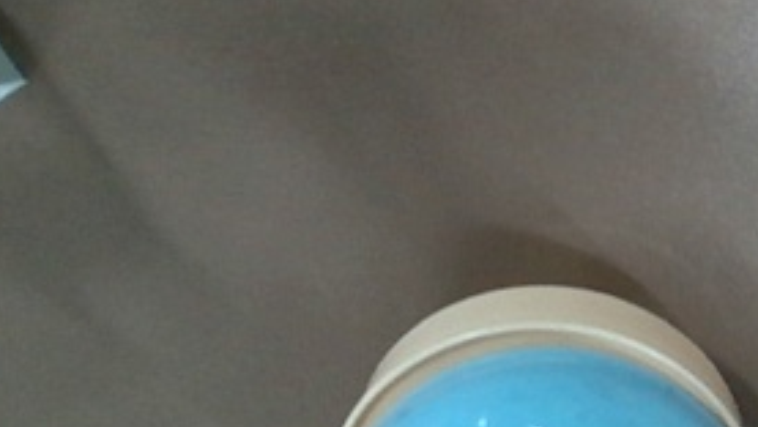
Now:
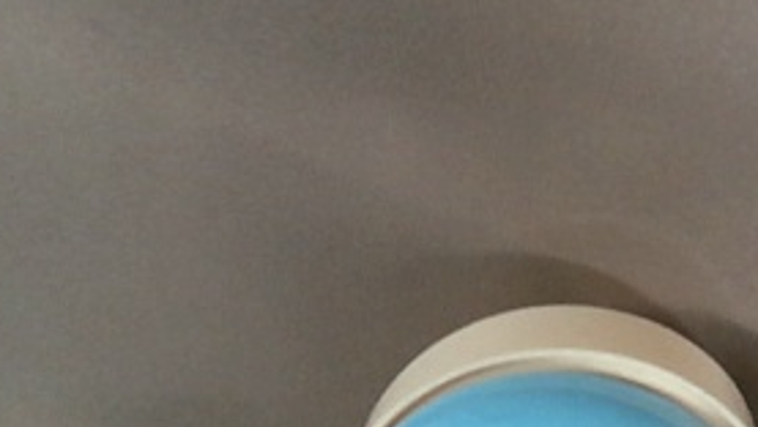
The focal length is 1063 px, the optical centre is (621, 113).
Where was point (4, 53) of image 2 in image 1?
out of view
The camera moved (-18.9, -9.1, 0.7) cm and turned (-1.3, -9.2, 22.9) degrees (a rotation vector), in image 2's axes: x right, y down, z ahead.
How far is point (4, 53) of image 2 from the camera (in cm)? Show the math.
Match in image 1: out of view, so can't triangulate
Depth ≈ 17.0 cm
